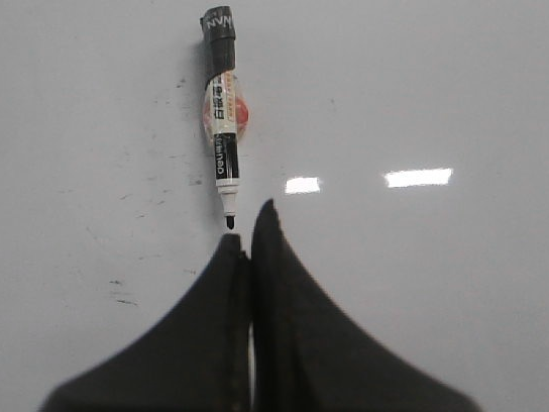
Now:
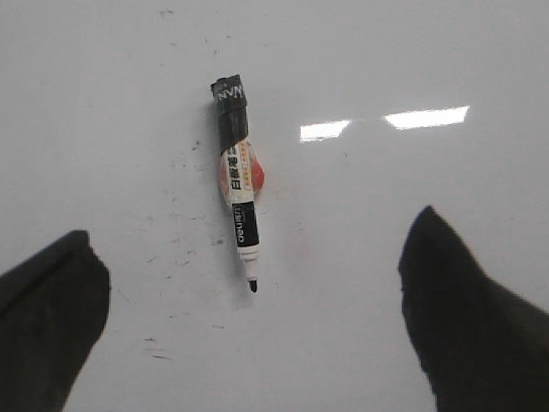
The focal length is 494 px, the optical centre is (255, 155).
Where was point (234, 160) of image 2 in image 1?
[219, 89]
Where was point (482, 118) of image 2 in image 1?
[473, 71]
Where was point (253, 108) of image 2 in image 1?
[242, 50]
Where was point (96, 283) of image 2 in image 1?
on the gripper
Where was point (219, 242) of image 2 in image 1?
[197, 183]
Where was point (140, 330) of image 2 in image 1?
[106, 271]
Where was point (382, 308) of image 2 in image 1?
[366, 259]
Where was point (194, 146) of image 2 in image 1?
[178, 84]
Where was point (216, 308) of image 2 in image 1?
[189, 251]
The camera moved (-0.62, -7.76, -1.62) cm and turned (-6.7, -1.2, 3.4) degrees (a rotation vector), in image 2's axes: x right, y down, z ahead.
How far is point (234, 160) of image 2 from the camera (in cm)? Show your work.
Same point in image 1: (219, 89)
Lens distortion: small
Without the rotation = (219, 89) rotated by (6.7, 1.2, -3.4) degrees = (223, 31)
Parallax in y = 31 - 160 = -129 px
Pixels from centre = 31 - 155 = -124 px
Depth = (focal length · move down - pixels from centre · move ahead) / parallax = (494 · (-7.76) - (-124) · (-1.62)) / (-129) = (-3833.44 - 200.88) / (-129) = -4034.32 / (-129) = 31.3 cm
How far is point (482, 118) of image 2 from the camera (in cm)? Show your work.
Same point in image 1: (473, 71)
Lens distortion: small
Without the rotation = (473, 71) rotated by (6.7, 1.2, -3.4) degrees = (485, -5)
Parallax in y = -5 - 118 = -123 px
Pixels from centre = -5 - 155 = -160 px
Depth = (focal length · move down - pixels from centre · move ahead) / parallax = (494 · (-7.76) - (-160) · (-1.62)) / (-123) = (-3833.44 - 259.2) / (-123) = -4092.64 / (-123) = 33.3 cm
